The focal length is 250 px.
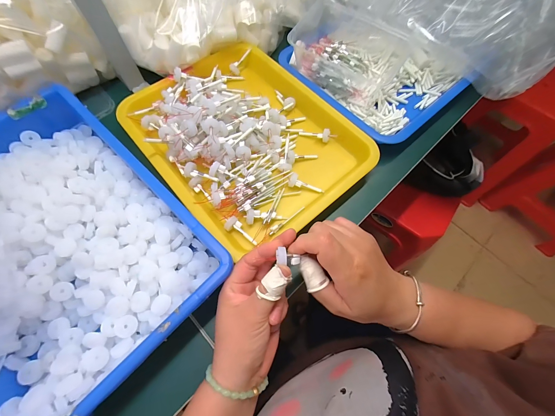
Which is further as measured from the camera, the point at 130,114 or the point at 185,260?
the point at 130,114

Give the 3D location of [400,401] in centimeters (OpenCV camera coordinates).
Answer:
(11.0, 17.3, 22.3)

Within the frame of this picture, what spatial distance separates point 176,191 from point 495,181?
1262 mm

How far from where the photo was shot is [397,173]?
1.240 feet

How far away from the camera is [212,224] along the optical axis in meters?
0.30

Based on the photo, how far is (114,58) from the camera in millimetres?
402

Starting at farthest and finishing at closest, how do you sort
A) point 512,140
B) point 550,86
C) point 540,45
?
point 512,140 → point 550,86 → point 540,45

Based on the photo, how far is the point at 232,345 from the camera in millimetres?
229

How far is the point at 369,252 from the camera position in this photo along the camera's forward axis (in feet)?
0.77

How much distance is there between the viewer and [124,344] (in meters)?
0.26

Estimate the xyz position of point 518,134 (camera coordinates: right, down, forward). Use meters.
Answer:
(1.017, -0.311, 1.052)

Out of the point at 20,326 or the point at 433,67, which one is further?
the point at 433,67

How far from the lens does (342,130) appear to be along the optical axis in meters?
0.38

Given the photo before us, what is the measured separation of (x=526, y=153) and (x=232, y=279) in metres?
1.18

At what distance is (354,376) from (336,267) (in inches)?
5.22

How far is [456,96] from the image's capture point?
0.41 meters

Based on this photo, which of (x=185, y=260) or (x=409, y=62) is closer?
(x=185, y=260)

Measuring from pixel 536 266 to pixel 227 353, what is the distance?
4.455 feet

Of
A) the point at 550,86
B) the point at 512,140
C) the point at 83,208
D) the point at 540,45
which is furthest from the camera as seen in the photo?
the point at 512,140

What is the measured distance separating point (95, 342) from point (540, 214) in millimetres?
1439

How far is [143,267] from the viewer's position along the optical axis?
28.0cm

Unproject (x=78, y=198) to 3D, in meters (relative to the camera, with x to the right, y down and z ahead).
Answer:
(-0.241, -0.011, 0.301)

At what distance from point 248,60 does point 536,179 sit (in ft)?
3.75
